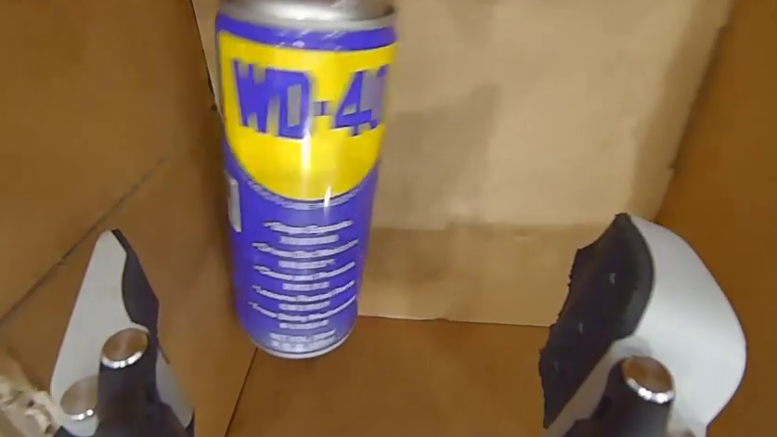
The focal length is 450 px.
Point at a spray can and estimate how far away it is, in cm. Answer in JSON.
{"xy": [302, 34], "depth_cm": 12.7}
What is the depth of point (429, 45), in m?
0.19
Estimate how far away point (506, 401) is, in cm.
23.4
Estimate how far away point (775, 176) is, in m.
0.14
